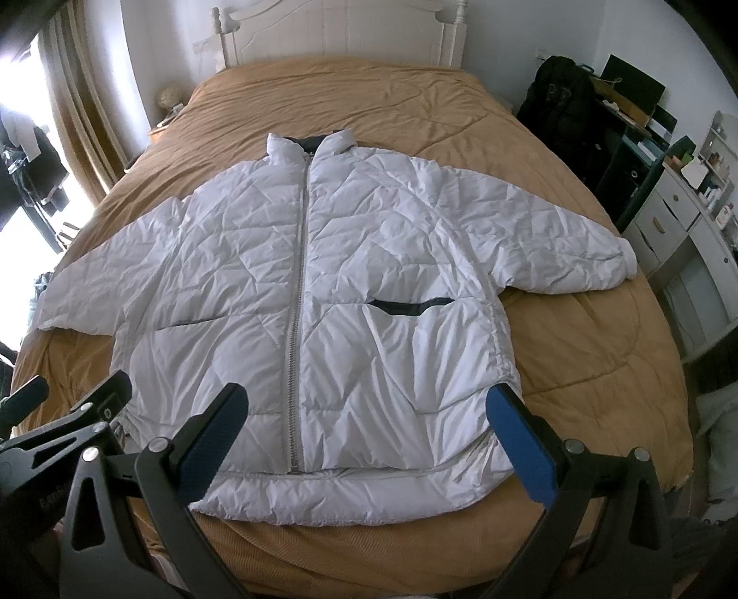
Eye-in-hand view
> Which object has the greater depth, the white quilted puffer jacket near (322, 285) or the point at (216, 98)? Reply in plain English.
The point at (216, 98) is farther.
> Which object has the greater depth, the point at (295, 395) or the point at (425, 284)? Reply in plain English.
The point at (425, 284) is farther.
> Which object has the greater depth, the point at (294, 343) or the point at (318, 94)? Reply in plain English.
The point at (318, 94) is farther.
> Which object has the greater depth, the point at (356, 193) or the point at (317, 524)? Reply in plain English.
The point at (356, 193) is farther.
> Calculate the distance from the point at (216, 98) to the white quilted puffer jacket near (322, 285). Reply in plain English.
About 132.0 cm apart.
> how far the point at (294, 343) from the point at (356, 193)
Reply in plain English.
~30.6 cm
